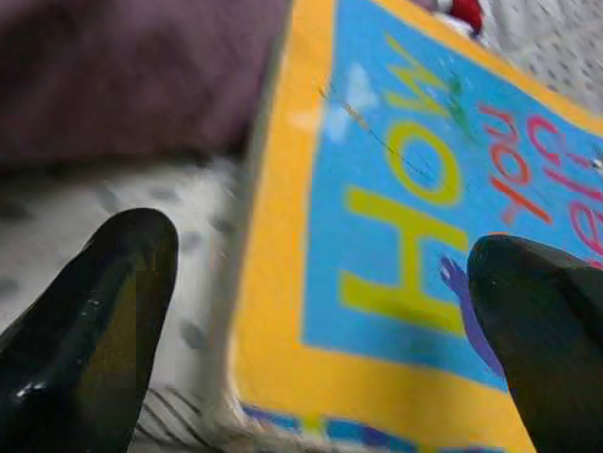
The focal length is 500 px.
- Less than 12 cm between the lens and pixel column 447, row 87? Return a boolean.
- False
- I'd like the distance from the camera to pixel column 544, row 101. [centimetres]
- 19.6 cm.
- Depth reading at pixel column 587, row 235, in centimetres?
- 17.0 cm.
- Order pixel column 32, row 206 and pixel column 72, row 293 by distance to the camera: which is closest?
- Pixel column 72, row 293.
- Can you tell how far pixel column 454, row 448 is from the camera, in centimetres?
- 10.4 cm.
